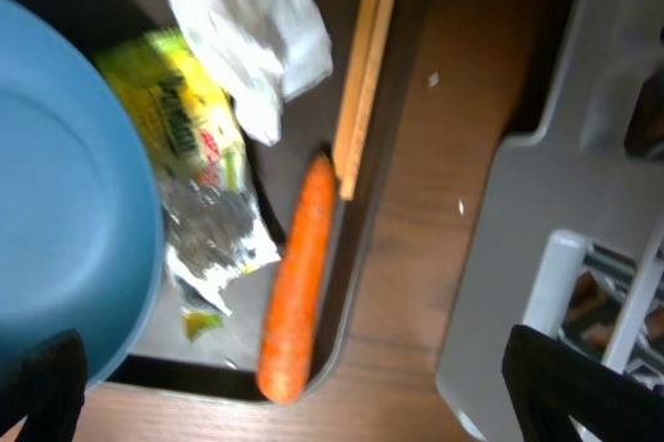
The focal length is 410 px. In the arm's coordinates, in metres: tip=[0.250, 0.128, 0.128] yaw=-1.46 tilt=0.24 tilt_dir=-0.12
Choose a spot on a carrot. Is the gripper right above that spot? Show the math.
Carrot: pixel (298, 284)
Spot straight below the gripper: (283, 228)
Gap right in the image ~ 0.007 m
Gap up in the image ~ -0.026 m
Image right, in the arm's axes = (cos(yaw), sin(yaw)) = (cos(-1.46), sin(-1.46)) = (0.111, -0.994)
Image up, in the arm's axes = (-sin(yaw), cos(yaw)) = (0.994, 0.111)
Move = gap right * image right + gap up * image up = 0.007 * (0.111, -0.994) + (-0.026) * (0.994, 0.111) = (-0.025, -0.010) m
New position = tip + move = (0.250, 0.128) + (-0.025, -0.010) = (0.225, 0.118) m
Length of the move = sqrt((-0.025)**2 + (-0.010)**2) = 0.027 m
Lined up (within 0.02 m)? 0.027 >= 0.02, so no
